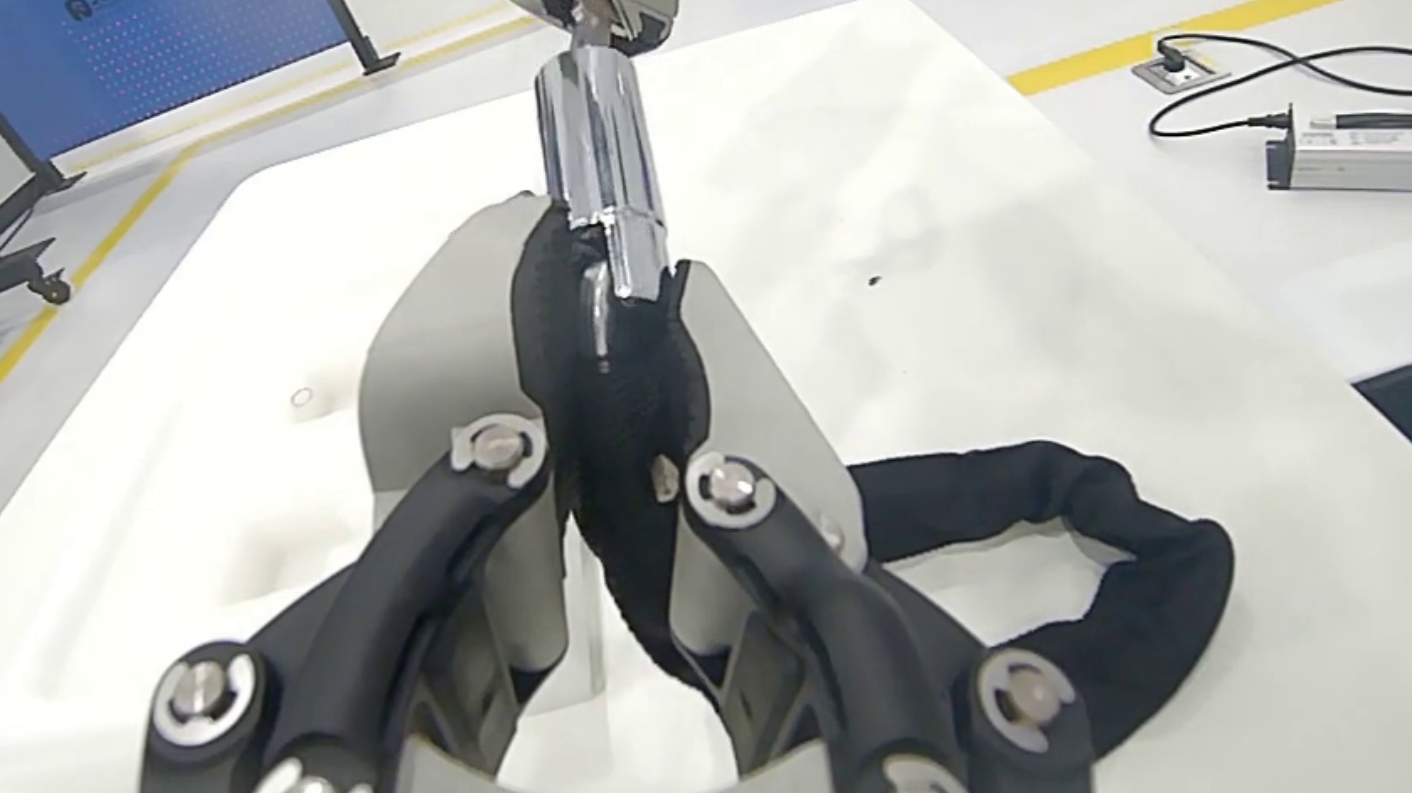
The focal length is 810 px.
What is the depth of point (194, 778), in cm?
6.4
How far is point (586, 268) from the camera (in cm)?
12.1
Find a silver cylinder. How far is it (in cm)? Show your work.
Position in the image: (596, 152)
Edges: (549, 184), (652, 164)
Span in pixels = √((652 − 549)² + (184 − 164)²) = 105 px
Real span ≈ 1.7 cm
Depth = focal length × real span / span in pixels = 810 × 1.7 / 105 = 13.1 cm
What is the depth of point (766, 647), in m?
0.082
